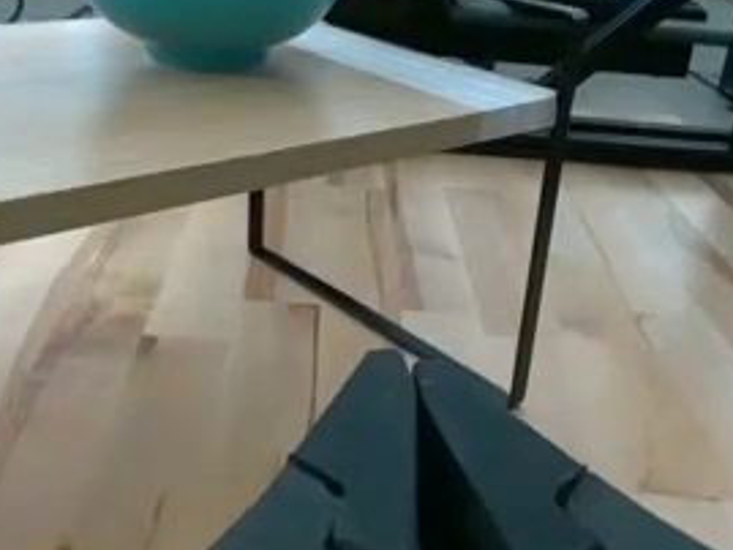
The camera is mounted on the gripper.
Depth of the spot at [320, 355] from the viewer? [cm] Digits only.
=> 42.0
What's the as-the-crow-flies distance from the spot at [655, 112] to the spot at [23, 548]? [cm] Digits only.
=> 61.7
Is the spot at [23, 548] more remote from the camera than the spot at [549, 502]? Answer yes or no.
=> Yes
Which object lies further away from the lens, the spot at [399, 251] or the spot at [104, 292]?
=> spot at [399, 251]
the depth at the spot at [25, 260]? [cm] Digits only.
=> 46.9
